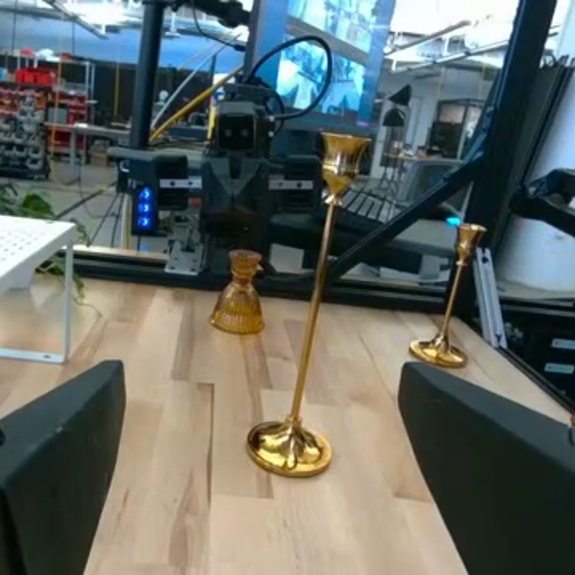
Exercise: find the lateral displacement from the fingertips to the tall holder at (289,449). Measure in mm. 46 mm to the right
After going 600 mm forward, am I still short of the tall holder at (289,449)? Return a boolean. false
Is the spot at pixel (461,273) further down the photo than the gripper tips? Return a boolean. false
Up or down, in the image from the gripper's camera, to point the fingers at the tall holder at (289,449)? down
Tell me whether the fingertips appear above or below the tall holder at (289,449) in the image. above
